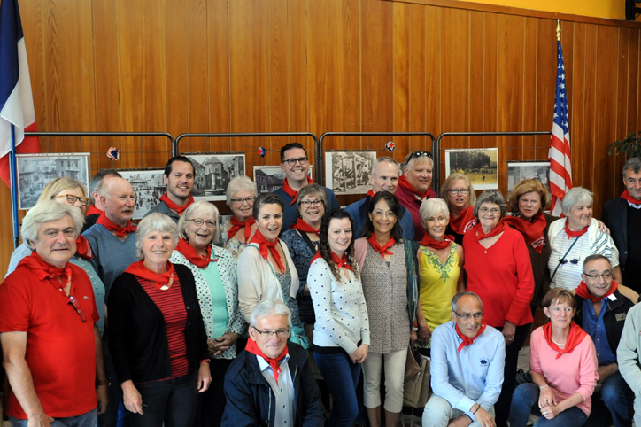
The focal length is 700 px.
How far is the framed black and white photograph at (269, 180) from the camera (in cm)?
591.6
